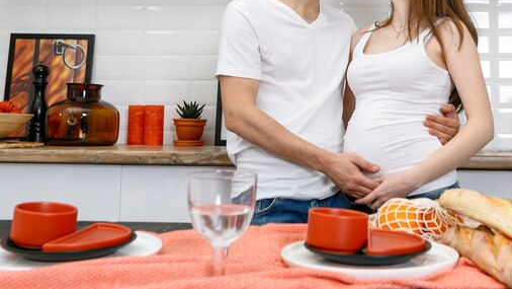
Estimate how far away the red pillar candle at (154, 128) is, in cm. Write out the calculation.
Edges: (154, 104), (153, 146)
Actual size: about 18.3 cm
Size in the image = sqrt((154 - 153)^2 + (146 - 104)^2) = 42 px
Focal length: about 590 px
Distance from the camera = focal length * actual size / size in the image = 590 * 18.3 / 42 = 257.1 cm
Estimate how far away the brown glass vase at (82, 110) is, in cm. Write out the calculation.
Edges: (46, 114), (119, 114)
Actual size: about 28.9 cm
Size in the image = 119 - 46 = 73 px
Distance from the camera = focal length * actual size / size in the image = 590 * 28.9 / 73 = 233.6 cm
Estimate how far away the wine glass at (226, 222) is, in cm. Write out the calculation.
Edges: (221, 169), (221, 275)
Actual size: about 12.7 cm
Size in the image = 275 - 169 = 106 px
Distance from the camera = focal length * actual size / size in the image = 590 * 12.7 / 106 = 70.7 cm
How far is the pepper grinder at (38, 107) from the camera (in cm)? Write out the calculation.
Edges: (41, 63), (35, 142)
Actual size: about 33.4 cm
Size in the image = sqrt((41 - 35)^2 + (142 - 63)^2) = 79 px
Distance from the camera = focal length * actual size / size in the image = 590 * 33.4 / 79 = 249.4 cm
